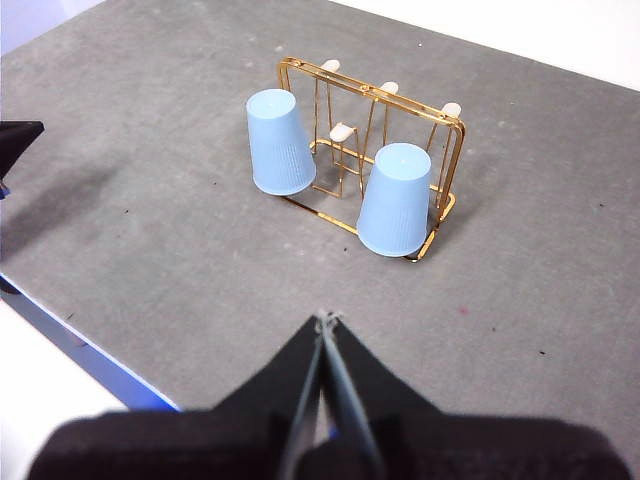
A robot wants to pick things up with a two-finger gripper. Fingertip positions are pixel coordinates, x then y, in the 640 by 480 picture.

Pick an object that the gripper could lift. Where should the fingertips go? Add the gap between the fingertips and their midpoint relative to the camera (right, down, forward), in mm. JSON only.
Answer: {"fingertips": [[351, 118], [368, 100]], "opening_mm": 36, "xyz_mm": [36, -144, 504]}

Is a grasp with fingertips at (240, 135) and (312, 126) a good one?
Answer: Yes

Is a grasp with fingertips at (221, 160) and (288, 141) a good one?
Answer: No

